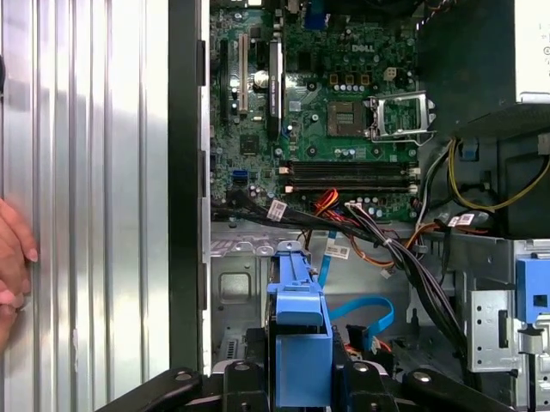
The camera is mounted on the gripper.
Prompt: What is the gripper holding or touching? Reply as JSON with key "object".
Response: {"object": "blue plastic part"}

Prompt: Length of the straight line joining the blue caddy at (297,322) and the spot at pixel (116,234)?
Response: About 328mm

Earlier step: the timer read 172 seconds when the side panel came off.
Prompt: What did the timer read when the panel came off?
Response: The timer read 172 seconds.

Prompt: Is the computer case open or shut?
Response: Open

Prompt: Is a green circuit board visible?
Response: Yes, a green circuit board is visible.

